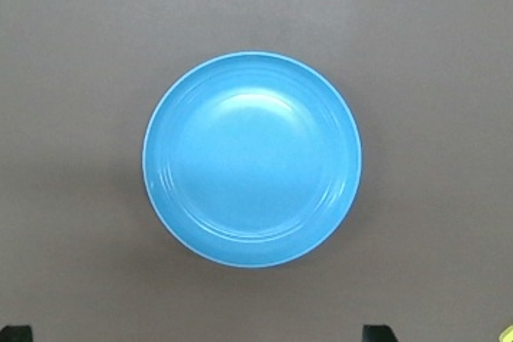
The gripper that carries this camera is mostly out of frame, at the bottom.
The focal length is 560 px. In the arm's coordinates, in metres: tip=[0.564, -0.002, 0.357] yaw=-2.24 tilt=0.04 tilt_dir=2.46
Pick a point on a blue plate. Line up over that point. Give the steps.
Blue plate: at (252, 160)
Going straight down, the gripper lands at: (223, 144)
Gap right in the image ≈ 0.026 m
Gap up in the image ≈ -0.015 m
Image right, in the arm's axes = (cos(yaw), sin(yaw)) = (cos(-2.24), sin(-2.24)) = (-0.620, -0.784)
Image up, in the arm's axes = (-sin(yaw), cos(yaw)) = (0.784, -0.620)
Move = gap right × image right + gap up × image up = 0.026 × (-0.620, -0.784) + (-0.015) × (0.784, -0.620) = (-0.028, -0.011) m
Target = tip + move = (0.564, -0.002) + (-0.028, -0.011) = (0.536, -0.013) m
Length of the move = √((-0.028)² + (-0.011)²) = 0.030 m
Already lined up (within 0.02 m)? 0.030 ≥ 0.02, so no
